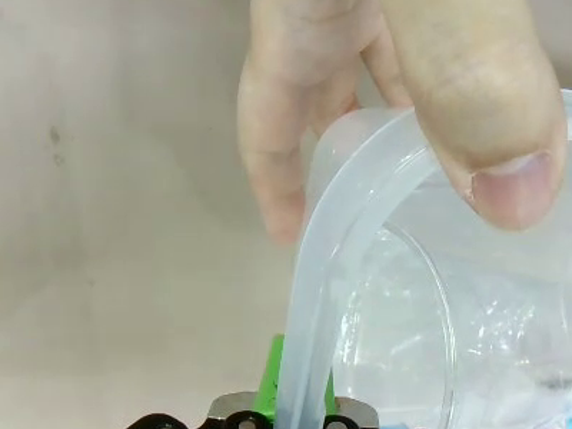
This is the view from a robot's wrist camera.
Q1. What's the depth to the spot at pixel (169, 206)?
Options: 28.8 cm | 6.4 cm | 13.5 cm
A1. 28.8 cm

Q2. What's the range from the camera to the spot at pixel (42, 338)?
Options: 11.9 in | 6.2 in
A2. 11.9 in

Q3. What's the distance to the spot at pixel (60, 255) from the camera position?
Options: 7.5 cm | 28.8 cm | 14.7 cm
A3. 28.8 cm

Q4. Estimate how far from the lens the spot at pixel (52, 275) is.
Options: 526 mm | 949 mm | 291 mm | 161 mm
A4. 291 mm

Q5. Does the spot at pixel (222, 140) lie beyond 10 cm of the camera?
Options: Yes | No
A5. Yes

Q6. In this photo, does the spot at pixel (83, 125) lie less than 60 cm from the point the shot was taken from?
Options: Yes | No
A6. Yes

